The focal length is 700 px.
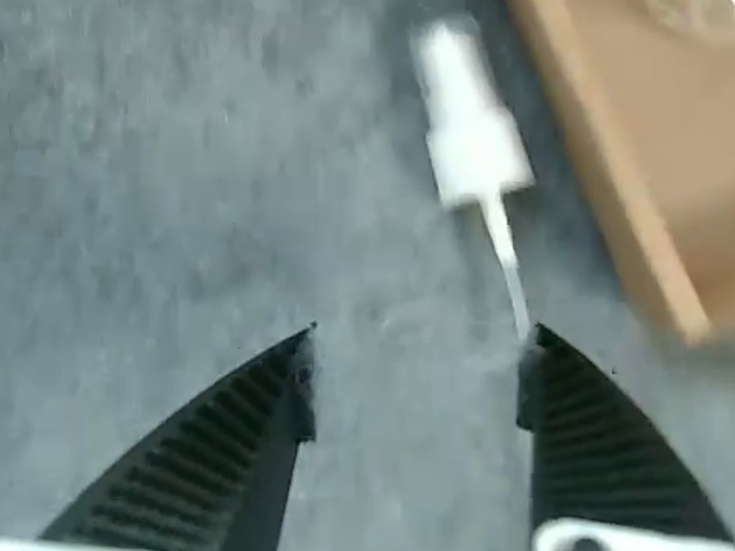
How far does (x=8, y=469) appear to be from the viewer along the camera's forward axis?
0.649 ft

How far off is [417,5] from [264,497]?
0.411ft

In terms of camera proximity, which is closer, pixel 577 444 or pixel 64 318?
pixel 577 444

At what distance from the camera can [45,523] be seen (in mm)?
198

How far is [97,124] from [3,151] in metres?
0.028

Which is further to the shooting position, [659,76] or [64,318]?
[64,318]

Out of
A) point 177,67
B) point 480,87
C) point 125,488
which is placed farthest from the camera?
point 177,67

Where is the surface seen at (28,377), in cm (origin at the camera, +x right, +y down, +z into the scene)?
(-9.5, 2.9, 19.5)

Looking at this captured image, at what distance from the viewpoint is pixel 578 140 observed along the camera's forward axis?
154 millimetres

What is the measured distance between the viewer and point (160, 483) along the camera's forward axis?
0.094 metres

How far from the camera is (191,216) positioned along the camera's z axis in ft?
0.609

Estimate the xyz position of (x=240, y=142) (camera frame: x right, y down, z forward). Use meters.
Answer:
(-0.034, -0.035, 0.182)

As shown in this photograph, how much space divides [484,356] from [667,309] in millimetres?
53

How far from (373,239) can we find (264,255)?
2.9 cm

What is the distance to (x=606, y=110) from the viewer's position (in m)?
0.135

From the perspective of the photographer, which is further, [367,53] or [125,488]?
[367,53]

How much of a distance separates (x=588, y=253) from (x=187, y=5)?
4.77 inches

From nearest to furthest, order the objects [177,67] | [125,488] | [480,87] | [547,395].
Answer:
[125,488]
[547,395]
[480,87]
[177,67]

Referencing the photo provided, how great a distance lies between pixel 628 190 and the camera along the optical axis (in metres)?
0.136

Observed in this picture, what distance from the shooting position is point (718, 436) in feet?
0.583

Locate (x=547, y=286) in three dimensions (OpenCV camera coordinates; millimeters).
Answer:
(45, 3, 178)

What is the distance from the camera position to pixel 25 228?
0.626 ft
